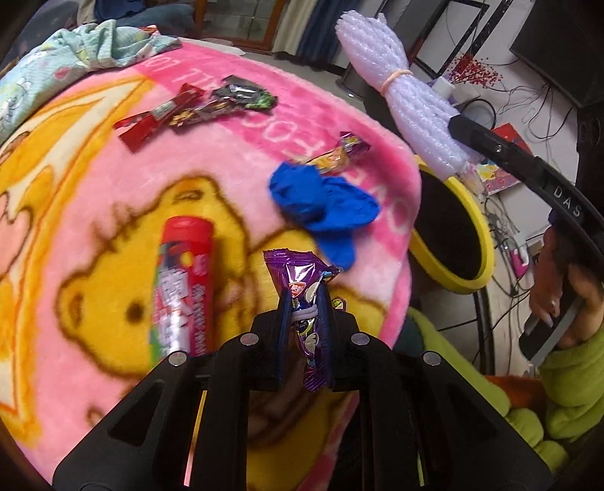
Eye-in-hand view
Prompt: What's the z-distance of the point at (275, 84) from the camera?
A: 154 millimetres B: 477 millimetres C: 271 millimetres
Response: C

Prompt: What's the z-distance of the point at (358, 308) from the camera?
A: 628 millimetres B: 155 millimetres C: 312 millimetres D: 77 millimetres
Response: B

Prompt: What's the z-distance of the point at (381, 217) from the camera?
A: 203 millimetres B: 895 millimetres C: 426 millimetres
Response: A

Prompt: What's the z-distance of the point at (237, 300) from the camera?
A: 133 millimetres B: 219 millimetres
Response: A

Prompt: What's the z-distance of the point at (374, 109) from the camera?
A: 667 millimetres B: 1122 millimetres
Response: B

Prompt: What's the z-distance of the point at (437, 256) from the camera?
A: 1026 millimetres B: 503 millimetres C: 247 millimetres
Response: B

